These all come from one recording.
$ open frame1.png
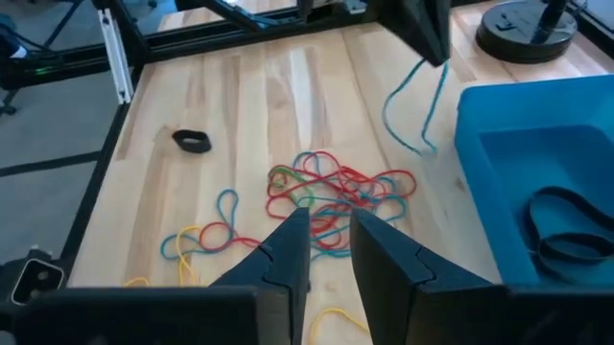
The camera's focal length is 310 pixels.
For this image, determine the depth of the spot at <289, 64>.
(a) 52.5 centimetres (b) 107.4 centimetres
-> a
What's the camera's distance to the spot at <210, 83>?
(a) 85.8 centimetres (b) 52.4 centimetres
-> b
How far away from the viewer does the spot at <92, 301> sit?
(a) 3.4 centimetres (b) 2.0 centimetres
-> a
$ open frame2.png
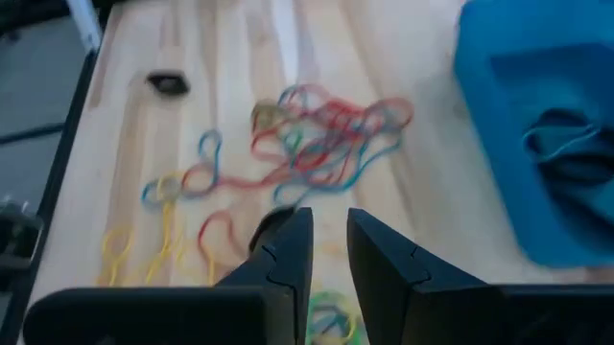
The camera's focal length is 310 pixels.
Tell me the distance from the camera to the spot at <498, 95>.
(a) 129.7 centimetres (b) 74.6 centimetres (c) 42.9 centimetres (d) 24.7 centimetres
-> d
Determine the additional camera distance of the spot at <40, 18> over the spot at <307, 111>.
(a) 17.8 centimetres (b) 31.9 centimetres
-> a
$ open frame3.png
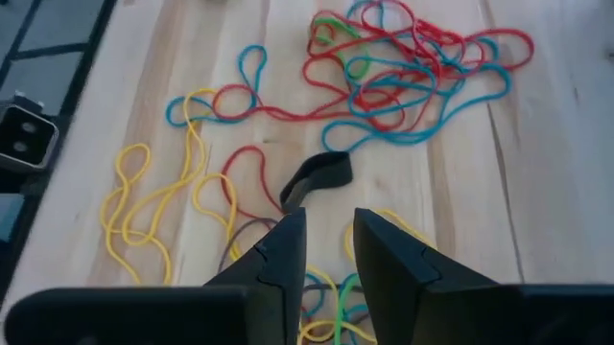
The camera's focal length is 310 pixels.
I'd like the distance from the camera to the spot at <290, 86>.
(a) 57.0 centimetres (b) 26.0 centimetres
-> b
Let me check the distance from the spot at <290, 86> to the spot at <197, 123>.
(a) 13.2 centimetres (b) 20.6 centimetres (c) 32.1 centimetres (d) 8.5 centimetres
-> d
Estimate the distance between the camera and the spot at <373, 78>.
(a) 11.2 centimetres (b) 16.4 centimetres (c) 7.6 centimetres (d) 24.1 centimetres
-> d
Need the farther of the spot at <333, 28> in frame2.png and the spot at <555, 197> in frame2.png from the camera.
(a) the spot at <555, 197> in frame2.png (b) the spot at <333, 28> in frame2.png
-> b
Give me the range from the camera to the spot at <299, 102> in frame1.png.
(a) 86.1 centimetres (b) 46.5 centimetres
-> b
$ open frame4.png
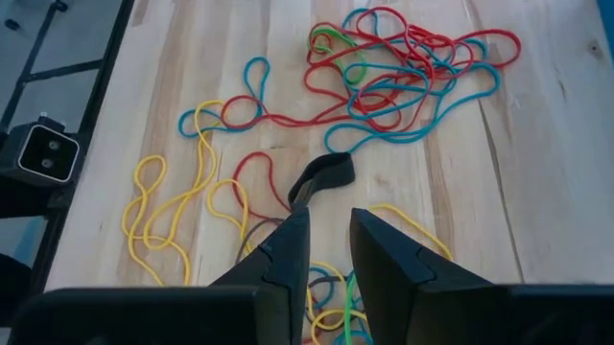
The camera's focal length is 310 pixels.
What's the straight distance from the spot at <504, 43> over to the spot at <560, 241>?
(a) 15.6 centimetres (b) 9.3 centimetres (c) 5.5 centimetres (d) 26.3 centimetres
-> a
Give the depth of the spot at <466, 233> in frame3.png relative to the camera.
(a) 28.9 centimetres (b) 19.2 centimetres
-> b
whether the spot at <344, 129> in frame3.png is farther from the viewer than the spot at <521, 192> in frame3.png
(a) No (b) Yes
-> b
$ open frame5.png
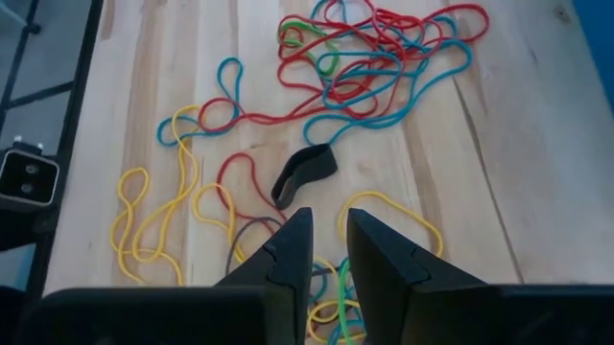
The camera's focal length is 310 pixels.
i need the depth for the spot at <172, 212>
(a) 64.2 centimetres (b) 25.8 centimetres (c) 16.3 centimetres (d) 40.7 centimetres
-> b
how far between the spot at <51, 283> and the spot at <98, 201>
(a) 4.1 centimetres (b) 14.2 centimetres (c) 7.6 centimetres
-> c
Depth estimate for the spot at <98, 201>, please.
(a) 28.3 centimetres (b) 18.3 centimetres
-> a
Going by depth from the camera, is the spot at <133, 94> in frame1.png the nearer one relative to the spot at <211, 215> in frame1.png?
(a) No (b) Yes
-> a
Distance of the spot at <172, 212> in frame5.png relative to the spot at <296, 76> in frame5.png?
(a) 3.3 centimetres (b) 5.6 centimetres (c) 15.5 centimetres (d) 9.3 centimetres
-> c
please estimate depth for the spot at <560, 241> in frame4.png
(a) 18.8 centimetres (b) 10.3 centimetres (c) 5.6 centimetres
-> a
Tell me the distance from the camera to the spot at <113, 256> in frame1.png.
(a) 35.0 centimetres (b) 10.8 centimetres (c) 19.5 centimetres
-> a
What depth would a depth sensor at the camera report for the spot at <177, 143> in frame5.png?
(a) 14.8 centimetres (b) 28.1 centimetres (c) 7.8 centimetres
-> b
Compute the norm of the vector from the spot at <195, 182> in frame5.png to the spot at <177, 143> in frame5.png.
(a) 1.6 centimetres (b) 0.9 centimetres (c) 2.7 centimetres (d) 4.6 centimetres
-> d
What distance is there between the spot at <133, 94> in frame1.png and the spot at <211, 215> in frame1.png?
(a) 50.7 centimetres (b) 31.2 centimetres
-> b
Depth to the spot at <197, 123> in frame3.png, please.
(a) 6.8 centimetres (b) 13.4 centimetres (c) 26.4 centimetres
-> c
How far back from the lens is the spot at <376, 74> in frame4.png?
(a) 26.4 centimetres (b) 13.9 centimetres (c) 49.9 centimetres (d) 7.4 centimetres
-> a
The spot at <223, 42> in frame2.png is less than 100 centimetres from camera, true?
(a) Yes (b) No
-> a
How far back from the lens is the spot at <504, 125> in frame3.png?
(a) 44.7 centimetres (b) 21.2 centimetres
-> b
